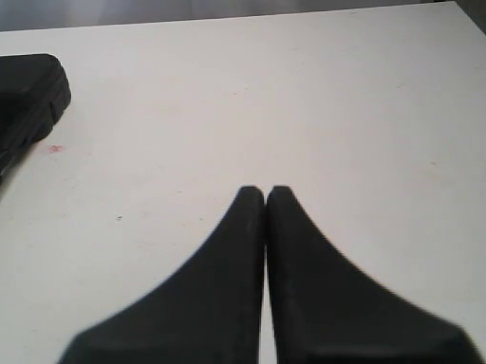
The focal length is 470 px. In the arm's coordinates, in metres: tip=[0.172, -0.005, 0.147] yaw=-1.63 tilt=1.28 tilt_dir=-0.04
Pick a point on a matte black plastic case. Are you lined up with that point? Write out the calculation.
Matte black plastic case: at (10, 98)
Going straight down, the gripper lands: below the picture
Error right in the picture ≈ -0.234 m
Error up in the picture ≈ 0.281 m
Picture right, in the arm's axes = (cos(yaw), sin(yaw)) = (cos(-1.63), sin(-1.63)) = (-0.059, -0.998)
Picture up, in the arm's axes = (-sin(yaw), cos(yaw)) = (0.998, -0.059)
Move = error right × picture right + error up × picture up = -0.234 × (-0.059, -0.998) + 0.281 × (0.998, -0.059) = (0.294, 0.217) m
Goal = tip + move = (0.172, -0.005) + (0.294, 0.217) = (0.466, 0.212) m
Distance to move = √(0.294² + 0.217²) = 0.365 m
Lined up (within 0.02 m)? 0.365 ≥ 0.02, so no
